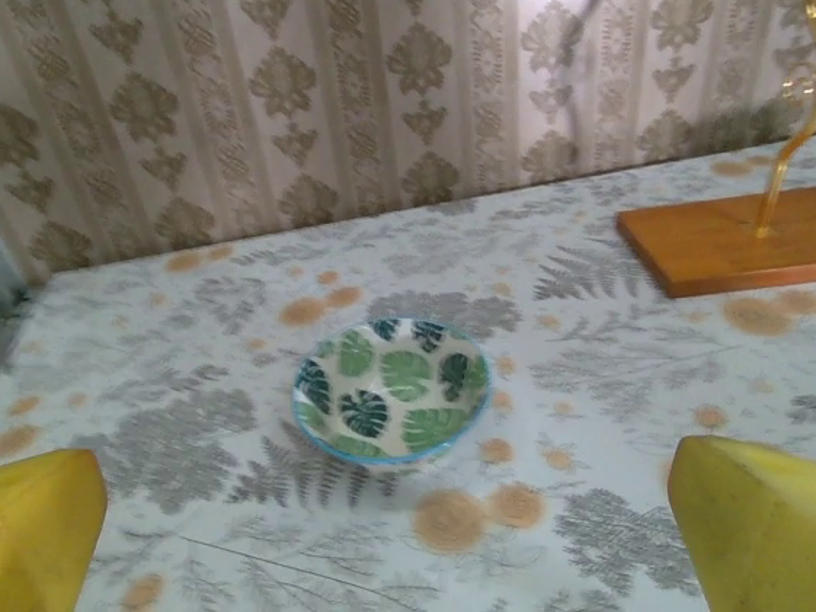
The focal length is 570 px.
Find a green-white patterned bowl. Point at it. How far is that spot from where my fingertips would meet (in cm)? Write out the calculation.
Where the fingertips would meet: at (385, 471), depth ≈ 9.4 cm
Green-white patterned bowl: at (387, 393), depth ≈ 40.0 cm
Forward = object depth - fingertip depth = 40.0 - 9.4 = 30.6 cm
Right of the fingertips ≈ 0.7 cm
Down from the fingertips ≈ 5.7 cm
Straight-line distance = √(forward² + right² + down²) = √(30.6² + 0.7² + 5.7²) = 31.1 cm
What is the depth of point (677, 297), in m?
0.460
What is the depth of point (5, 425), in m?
0.441
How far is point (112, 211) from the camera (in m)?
0.623
